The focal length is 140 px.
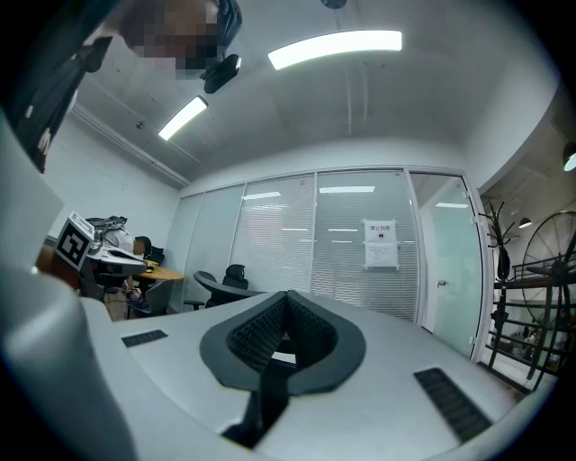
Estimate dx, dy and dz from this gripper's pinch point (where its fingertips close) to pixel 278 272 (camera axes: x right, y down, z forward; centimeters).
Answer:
(-11.3, 40.7, 129.4)

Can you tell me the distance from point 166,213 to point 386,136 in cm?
429.9

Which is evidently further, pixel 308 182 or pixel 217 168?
pixel 217 168

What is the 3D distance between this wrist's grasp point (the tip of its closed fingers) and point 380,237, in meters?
1.353

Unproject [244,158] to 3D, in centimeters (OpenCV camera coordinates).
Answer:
(-78.7, -123.0, 213.3)

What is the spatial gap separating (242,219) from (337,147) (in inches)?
61.75

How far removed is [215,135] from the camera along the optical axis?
2.230m

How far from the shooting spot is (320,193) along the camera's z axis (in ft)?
4.822

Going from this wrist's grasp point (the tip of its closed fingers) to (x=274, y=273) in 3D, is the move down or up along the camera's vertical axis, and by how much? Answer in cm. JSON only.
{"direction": "down", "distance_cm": 42.2}

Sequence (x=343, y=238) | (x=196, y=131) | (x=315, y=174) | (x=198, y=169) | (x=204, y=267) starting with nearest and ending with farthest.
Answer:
1. (x=343, y=238)
2. (x=315, y=174)
3. (x=204, y=267)
4. (x=196, y=131)
5. (x=198, y=169)

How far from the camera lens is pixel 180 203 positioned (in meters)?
2.600

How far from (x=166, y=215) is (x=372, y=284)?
388.2cm

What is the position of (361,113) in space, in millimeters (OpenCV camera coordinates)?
(1059, -1708, 1517)

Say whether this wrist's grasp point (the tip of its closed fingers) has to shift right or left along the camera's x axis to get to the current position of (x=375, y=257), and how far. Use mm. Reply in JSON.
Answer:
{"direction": "right", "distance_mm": 798}

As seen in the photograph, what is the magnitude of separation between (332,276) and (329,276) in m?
0.025

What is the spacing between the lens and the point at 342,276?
1.182 meters

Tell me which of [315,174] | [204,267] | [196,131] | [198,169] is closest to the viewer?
[315,174]

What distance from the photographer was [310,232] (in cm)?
139.5

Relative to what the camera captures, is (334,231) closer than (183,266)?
Yes

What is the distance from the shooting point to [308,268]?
130.8 centimetres

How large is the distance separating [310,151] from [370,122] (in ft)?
3.352

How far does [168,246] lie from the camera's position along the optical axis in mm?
2360

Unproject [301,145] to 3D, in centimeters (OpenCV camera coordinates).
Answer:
(17.3, -119.8, 176.3)

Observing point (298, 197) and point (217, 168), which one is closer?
point (298, 197)

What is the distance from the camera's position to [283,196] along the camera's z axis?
1.627 m

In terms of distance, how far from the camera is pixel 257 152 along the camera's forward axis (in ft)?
6.716

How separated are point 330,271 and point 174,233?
121.50 inches
